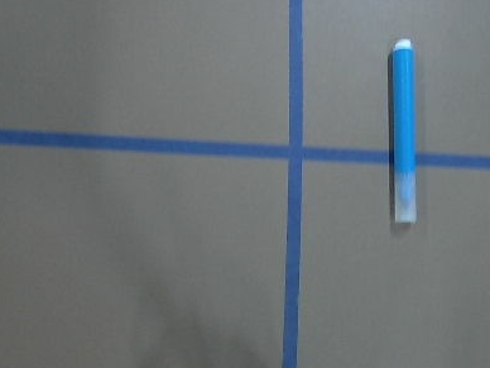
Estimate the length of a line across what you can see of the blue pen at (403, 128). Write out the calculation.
Real span ≈ 13.6 cm
Opposite edges: (403, 39), (405, 221)
Apparent span = √((405 − 403)² + (221 − 39)²) = 182 px
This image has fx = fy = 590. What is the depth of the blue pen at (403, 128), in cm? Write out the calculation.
Distance from the camera = focal length × real span ÷ apparent span = 590 × 13.6 ÷ 182 = 44.1 cm
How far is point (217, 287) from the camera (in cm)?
40.1
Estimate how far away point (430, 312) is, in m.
0.425
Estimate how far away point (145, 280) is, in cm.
39.3
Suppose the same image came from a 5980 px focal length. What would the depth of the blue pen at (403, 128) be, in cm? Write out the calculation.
Distance from the camera = focal length × real span ÷ apparent span = 5980 × 13.6 ÷ 182 = 446.9 cm
